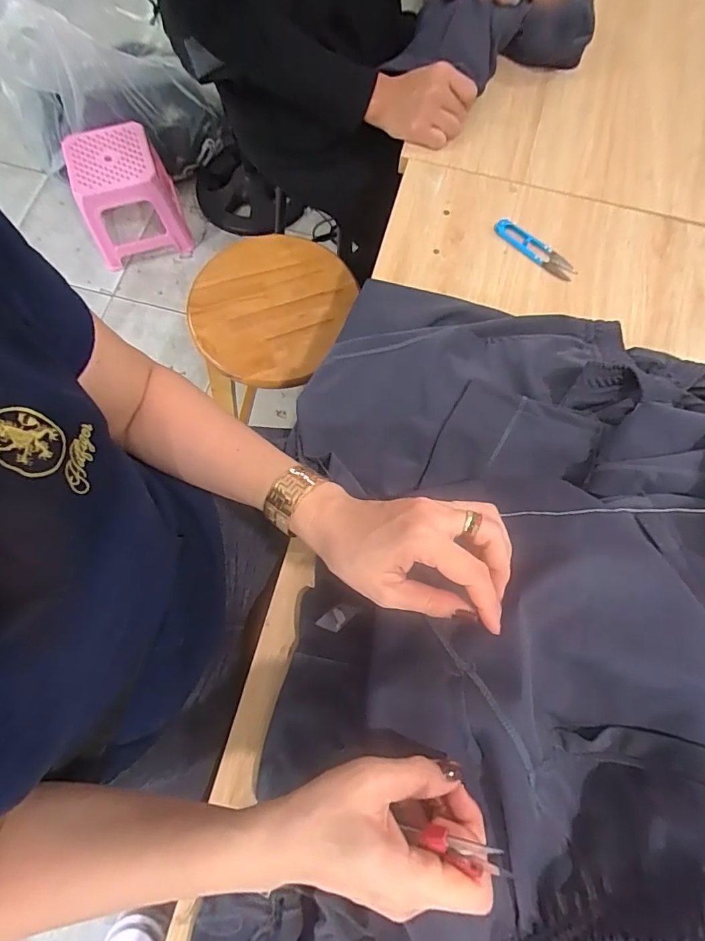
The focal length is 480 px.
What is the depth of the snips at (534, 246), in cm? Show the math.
Opposite edges: (496, 222), (572, 277)
Real span ≈ 12.4 cm
Apparent span = sqrt((572 - 496)^2 + (277 - 222)^2) = 94 px
Depth = focal length * real span / apparent span = 480 * 12.4 / 94 = 63.3 cm
